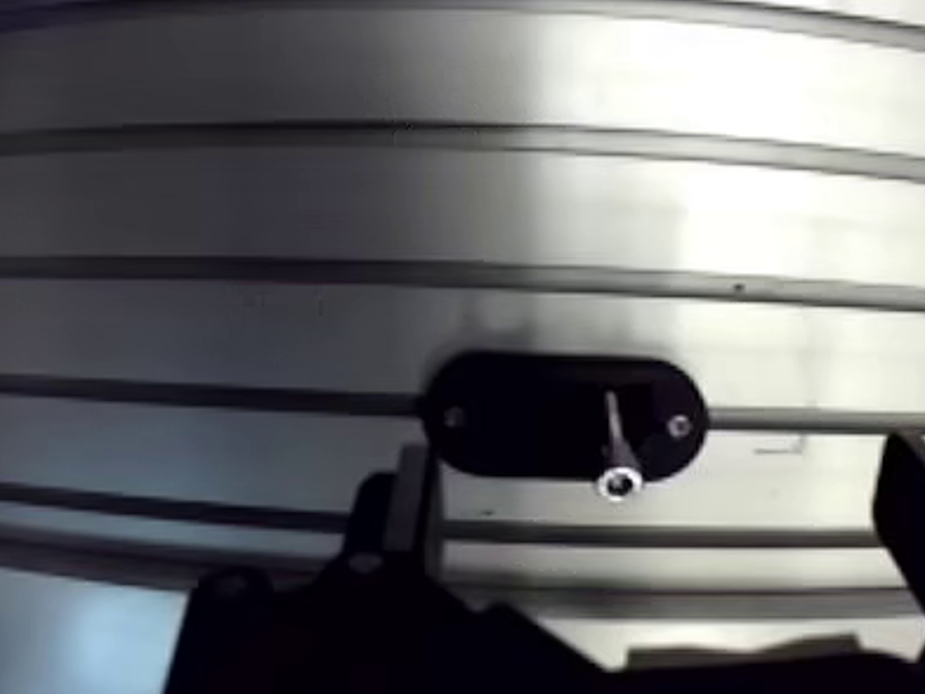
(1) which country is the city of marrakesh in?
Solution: morocco
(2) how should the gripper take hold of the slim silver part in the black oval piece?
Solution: gently, by its sides, keeping it aligned
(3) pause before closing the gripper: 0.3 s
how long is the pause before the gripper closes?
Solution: 0.3 s
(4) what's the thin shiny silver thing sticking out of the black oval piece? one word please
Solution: bolt
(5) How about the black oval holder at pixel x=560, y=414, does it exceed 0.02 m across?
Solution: yes
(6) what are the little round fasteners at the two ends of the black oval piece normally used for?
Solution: they hold the piece firmly in place.
